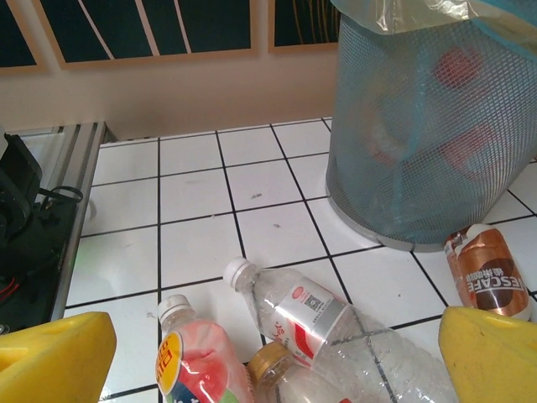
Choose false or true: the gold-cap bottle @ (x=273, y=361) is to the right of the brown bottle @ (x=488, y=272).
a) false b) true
a
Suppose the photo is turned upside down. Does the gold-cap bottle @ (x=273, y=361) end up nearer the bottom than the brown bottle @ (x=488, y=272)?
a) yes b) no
b
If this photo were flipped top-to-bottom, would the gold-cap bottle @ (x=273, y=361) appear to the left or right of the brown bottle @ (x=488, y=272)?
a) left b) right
a
